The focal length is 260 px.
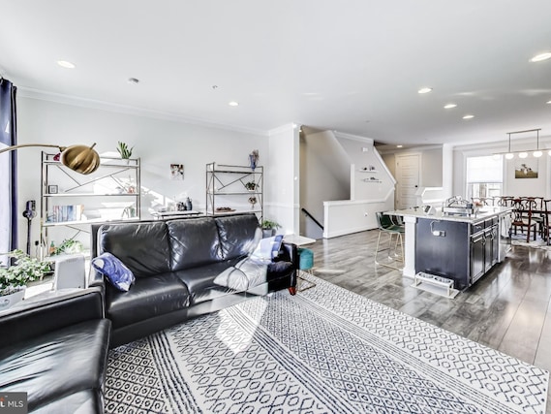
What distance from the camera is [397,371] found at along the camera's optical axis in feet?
6.25

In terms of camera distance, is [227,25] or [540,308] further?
[540,308]

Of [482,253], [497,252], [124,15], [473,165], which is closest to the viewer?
[124,15]

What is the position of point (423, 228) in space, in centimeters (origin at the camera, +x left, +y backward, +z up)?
(-202, -366, -29)

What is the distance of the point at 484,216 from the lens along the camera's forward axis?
354 centimetres

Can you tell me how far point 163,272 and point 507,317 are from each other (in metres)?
3.53

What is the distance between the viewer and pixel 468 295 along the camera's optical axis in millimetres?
3221

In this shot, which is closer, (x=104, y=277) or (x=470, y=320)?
(x=104, y=277)

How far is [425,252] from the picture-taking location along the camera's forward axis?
3.64 metres

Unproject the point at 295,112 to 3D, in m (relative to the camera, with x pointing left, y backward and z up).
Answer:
(-0.37, -4.93, 1.75)

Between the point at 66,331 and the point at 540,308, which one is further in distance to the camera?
the point at 540,308

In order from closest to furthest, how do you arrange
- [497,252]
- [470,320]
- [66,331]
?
[66,331] < [470,320] < [497,252]

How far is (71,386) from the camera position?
1.13 metres

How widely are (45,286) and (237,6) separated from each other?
393cm

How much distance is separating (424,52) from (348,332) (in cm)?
290

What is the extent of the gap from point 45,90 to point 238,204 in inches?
148

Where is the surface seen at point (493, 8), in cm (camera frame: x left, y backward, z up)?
(-169, -209, 155)

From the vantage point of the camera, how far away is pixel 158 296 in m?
2.21

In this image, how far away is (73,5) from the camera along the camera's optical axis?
2.00 metres

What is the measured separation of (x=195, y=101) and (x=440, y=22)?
3.36 metres

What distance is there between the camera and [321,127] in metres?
6.18

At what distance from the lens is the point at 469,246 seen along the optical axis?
3.24 meters

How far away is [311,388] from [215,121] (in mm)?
5016
